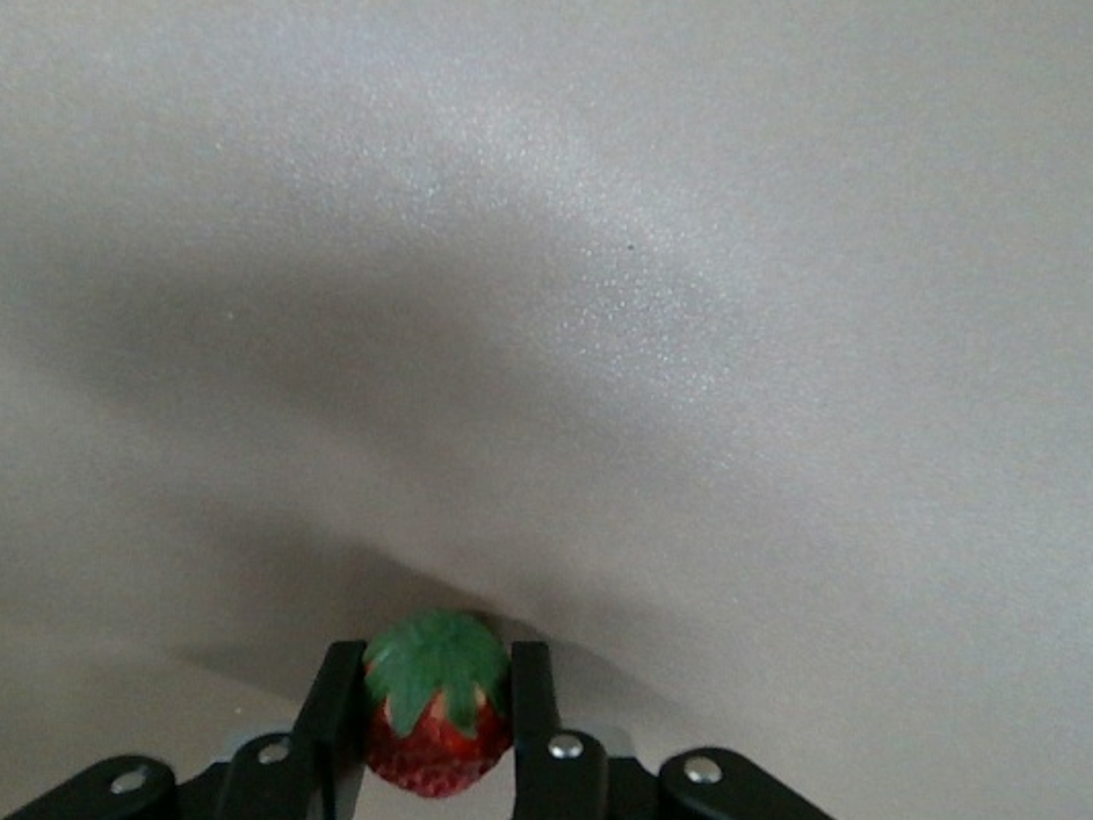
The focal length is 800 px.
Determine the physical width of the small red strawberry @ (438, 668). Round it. About 0.02 metres, judging by the image.
